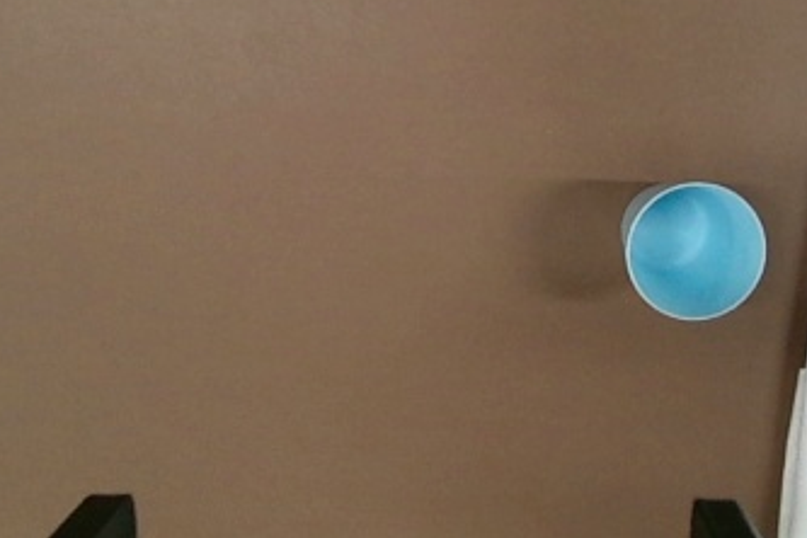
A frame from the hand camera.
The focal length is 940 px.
The breadth of the blue cup is about nine centimetres.
